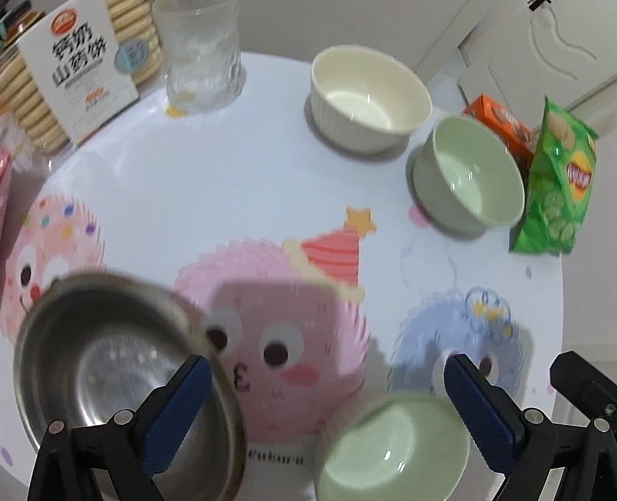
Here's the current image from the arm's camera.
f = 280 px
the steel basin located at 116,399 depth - 156 mm
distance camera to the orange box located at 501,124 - 240 mm
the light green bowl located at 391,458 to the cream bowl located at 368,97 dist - 354 mm
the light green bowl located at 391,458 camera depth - 184 mm
